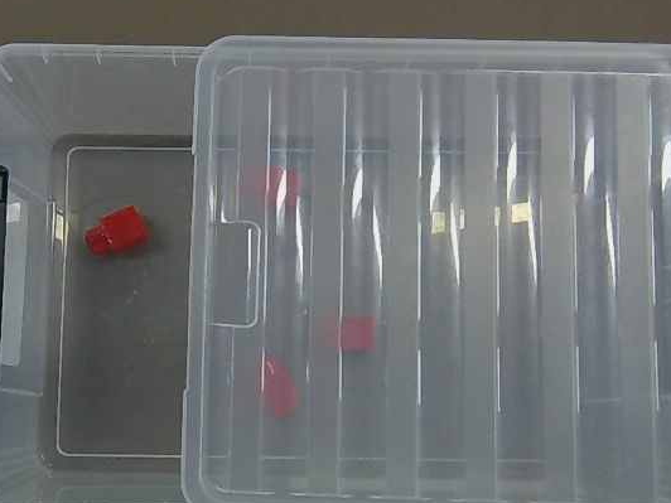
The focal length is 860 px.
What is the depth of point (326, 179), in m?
0.694
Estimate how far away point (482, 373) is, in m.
0.675
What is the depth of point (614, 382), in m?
0.673
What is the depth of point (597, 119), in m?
0.696
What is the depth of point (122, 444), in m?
0.842
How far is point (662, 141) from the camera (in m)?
0.698
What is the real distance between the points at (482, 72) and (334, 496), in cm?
36.0
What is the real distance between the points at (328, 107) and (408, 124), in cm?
6.5
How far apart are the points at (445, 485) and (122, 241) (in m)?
0.377
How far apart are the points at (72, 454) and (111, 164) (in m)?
0.292
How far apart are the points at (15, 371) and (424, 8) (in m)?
0.554
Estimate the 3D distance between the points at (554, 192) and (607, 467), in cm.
21.9
